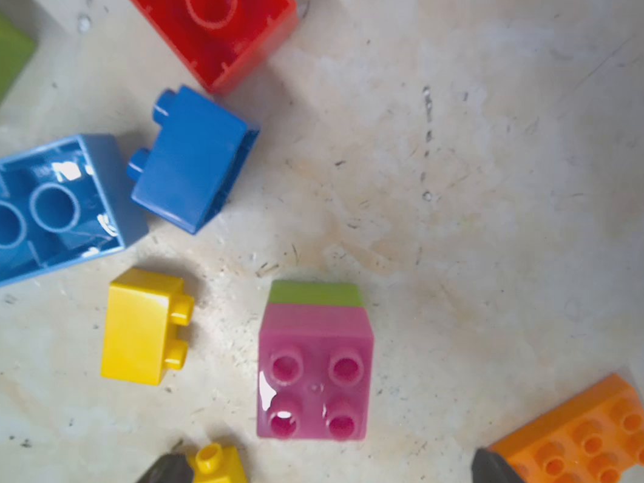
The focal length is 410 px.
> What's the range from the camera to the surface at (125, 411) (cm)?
16
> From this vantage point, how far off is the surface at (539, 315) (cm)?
15
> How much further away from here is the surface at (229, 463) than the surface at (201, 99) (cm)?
5
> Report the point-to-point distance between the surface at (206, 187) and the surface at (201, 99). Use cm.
2
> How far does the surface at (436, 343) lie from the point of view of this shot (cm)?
15
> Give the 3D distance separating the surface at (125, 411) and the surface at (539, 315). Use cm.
16
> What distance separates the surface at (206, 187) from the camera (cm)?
11
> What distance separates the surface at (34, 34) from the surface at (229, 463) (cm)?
15
